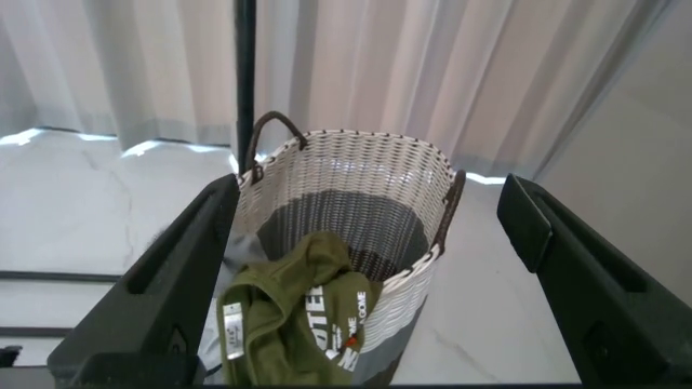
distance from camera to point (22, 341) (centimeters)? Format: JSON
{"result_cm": 70.0}
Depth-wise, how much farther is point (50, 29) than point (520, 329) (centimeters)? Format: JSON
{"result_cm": 14.7}
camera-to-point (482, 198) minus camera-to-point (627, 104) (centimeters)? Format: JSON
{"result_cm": 42.9}
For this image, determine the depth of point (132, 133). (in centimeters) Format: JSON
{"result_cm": 124.7}
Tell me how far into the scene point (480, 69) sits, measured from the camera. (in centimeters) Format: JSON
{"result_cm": 114.7}
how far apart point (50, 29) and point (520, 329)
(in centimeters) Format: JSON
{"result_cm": 162.1}
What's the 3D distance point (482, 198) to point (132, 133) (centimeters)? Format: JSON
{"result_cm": 132.0}
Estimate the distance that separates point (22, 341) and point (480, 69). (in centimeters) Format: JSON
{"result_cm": 137.9}
